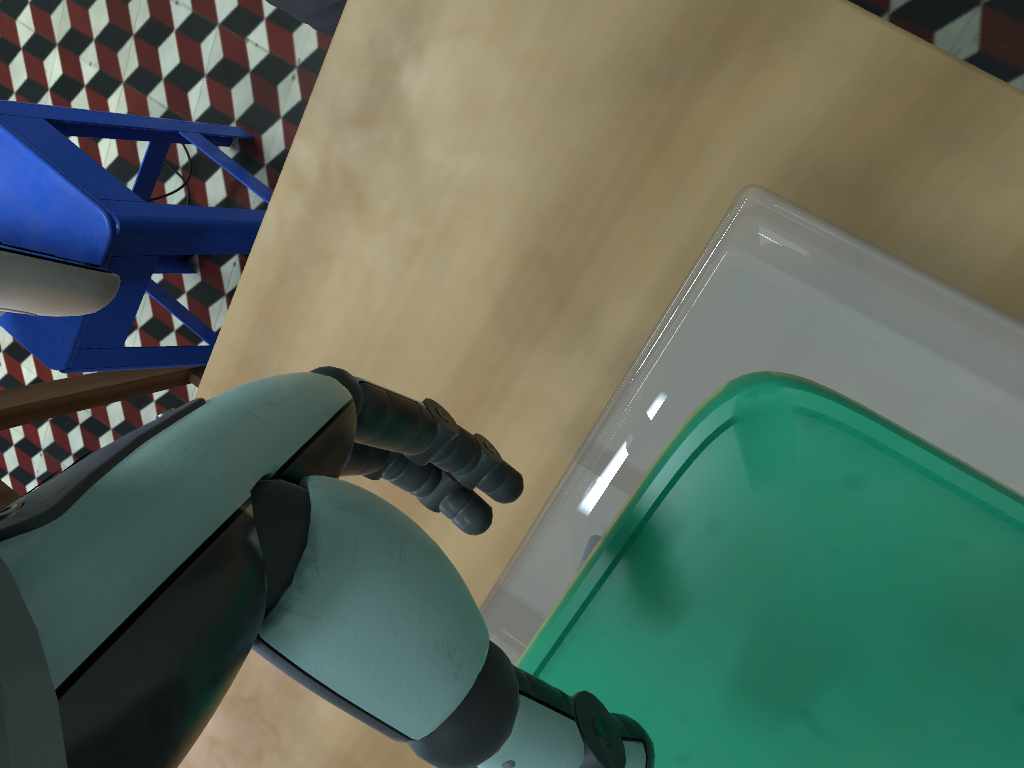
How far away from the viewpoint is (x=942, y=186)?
22.3 cm

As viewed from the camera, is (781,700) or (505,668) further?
(781,700)

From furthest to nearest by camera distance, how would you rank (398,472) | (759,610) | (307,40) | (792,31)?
(307,40) → (792,31) → (398,472) → (759,610)

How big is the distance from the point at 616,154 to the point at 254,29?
46.62 inches

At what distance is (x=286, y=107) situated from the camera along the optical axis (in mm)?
1133

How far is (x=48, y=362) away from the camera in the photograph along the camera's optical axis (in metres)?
0.77

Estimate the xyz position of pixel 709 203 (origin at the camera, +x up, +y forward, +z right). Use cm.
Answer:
(7.9, 24.9, 8.6)

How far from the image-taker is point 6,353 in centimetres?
152.8

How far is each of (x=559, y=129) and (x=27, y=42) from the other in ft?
5.45

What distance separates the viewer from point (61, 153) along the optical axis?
73.9 centimetres

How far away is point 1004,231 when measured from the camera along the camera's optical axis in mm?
220

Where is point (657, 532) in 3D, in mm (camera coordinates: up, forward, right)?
(-37, 141, 36)

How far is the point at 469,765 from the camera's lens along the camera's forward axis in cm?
8.3

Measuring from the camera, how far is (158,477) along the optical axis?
0.214 ft

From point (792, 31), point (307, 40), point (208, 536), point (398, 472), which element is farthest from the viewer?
point (307, 40)

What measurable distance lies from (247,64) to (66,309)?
77.8cm

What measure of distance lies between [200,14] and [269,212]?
1.16 m

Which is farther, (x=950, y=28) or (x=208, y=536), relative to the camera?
(x=950, y=28)

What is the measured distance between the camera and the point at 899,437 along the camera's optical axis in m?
0.12

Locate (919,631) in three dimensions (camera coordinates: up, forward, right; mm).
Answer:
(-55, 127, 91)

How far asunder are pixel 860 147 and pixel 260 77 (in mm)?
1226

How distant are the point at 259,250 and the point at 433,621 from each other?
0.983 ft

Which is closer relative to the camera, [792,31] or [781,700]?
[781,700]
